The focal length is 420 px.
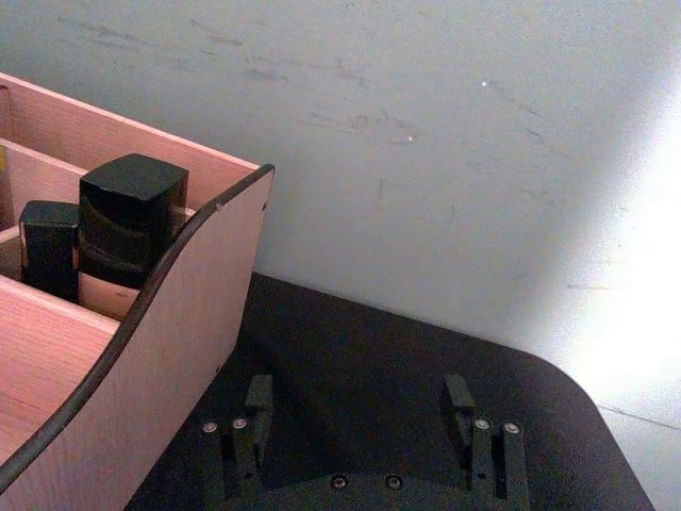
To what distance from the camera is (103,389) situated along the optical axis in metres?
0.13

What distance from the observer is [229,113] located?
0.32m

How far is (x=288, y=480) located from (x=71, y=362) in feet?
0.43

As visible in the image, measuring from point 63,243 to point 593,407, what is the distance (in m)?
0.40

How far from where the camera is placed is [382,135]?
31.9 centimetres

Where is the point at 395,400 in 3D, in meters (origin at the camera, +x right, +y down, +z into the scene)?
(0.041, 0.103, 0.297)

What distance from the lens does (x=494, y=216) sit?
1.119ft

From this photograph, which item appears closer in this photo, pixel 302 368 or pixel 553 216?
pixel 302 368

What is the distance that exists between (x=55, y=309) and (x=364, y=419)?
0.20 m

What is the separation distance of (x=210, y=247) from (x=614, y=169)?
0.991 ft

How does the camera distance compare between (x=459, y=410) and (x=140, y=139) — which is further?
(x=140, y=139)

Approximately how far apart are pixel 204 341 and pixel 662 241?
0.36 meters

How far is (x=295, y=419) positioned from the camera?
10.20 inches

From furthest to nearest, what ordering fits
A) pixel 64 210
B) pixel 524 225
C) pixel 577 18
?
pixel 524 225 > pixel 577 18 > pixel 64 210

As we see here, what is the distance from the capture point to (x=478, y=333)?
0.40 m

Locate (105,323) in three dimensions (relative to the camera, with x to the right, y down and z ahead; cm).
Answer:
(-8.2, 2.4, 14.7)

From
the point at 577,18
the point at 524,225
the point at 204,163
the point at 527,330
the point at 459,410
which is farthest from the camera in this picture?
the point at 527,330

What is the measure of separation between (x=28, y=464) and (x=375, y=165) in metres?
0.28

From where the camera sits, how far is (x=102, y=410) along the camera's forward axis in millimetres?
137

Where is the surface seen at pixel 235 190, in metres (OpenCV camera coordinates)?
(-0.047, -0.030, 0.191)

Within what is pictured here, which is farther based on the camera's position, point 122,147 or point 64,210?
point 122,147

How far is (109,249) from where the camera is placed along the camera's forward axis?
0.513ft

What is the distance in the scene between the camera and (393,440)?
0.879 feet
